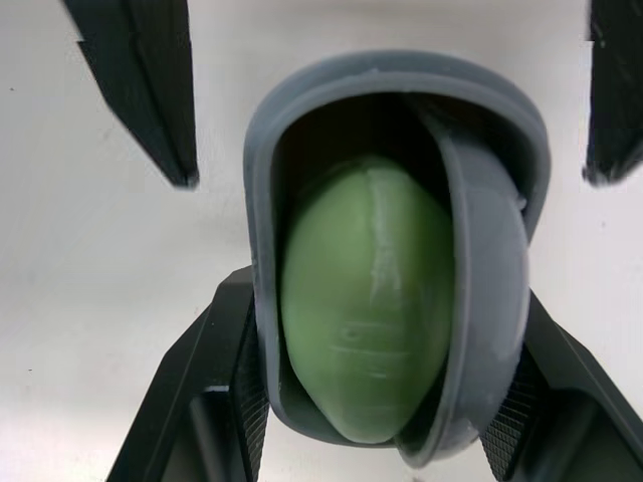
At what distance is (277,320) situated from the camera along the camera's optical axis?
0.062 metres

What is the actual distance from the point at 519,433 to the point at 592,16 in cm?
7.4

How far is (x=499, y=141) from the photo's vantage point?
0.209ft

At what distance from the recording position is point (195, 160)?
0.069 meters

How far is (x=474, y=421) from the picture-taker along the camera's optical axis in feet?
0.187

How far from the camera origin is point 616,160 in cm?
7.0

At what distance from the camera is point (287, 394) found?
67mm

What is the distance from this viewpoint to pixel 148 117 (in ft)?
0.216

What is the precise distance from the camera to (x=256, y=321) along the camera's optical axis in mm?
64

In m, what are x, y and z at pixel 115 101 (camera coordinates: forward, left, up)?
(0.064, 0.035, 0.023)

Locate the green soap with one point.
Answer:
(367, 311)

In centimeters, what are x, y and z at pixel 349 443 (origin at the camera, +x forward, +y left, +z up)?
(6.8, -0.5, -3.6)

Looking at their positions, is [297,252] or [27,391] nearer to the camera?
[297,252]

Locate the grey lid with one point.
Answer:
(488, 292)

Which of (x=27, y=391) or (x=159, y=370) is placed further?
(x=27, y=391)

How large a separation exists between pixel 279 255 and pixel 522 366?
0.140ft

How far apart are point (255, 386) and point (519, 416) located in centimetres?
4.3
